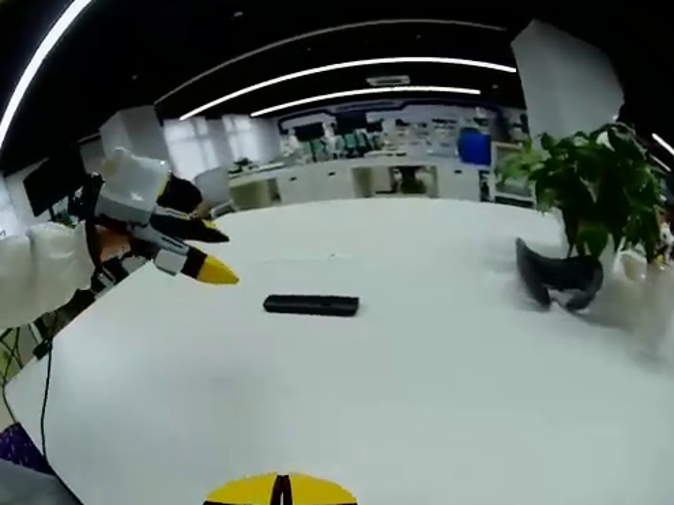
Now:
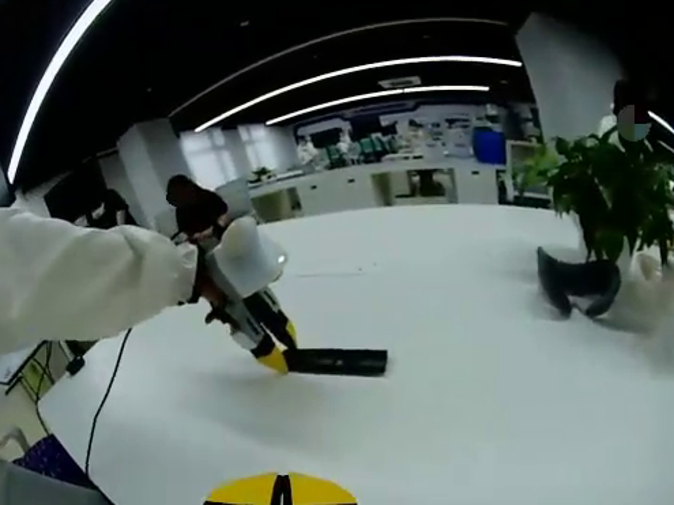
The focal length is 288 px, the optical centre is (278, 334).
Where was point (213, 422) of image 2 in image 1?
[178, 408]
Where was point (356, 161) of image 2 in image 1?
[338, 155]
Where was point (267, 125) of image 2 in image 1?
[252, 117]
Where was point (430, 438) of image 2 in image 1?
[408, 428]
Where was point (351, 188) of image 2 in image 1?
[332, 181]
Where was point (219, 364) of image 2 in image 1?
[187, 348]
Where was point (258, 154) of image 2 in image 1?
[240, 145]
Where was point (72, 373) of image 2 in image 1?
[39, 357]
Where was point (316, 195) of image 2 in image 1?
[295, 186]
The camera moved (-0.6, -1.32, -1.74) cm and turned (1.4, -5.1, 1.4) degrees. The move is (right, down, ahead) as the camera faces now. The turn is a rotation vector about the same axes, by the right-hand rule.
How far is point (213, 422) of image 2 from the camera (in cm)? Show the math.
In image 1: (178, 408)
Lens distortion: too large to triangulate
Depth by eye ≈ 36.0 cm
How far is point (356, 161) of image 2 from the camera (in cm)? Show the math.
In image 1: (338, 155)
Lens distortion: too large to triangulate
Depth by eye ≈ 396.8 cm
